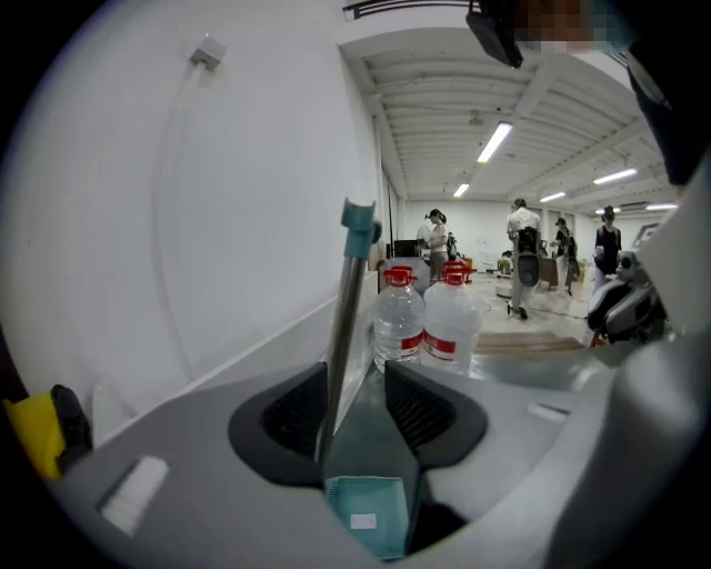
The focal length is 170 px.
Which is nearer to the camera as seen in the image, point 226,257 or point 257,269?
point 226,257

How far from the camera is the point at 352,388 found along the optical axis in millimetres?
647

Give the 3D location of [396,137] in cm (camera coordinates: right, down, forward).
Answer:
(66.2, -250.0, 229.0)

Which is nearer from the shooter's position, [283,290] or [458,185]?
[283,290]

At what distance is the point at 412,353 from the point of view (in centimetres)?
71.6

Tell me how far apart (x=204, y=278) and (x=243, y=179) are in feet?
0.91

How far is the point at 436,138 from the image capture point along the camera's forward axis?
7.109ft

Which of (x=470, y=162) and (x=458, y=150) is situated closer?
(x=458, y=150)

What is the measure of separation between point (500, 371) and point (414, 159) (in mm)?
3931

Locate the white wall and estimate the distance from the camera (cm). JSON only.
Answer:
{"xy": [221, 221], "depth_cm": 32.0}

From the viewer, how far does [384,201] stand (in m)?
3.01

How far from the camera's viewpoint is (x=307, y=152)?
0.59 meters

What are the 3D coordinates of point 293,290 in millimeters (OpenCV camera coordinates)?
(-229, 27, 582)

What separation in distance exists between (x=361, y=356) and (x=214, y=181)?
2.636 ft

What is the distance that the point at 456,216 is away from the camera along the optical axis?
5005mm

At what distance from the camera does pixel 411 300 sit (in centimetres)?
71.4

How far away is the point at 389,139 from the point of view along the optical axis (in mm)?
2201

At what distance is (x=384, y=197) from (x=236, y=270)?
3.21 m
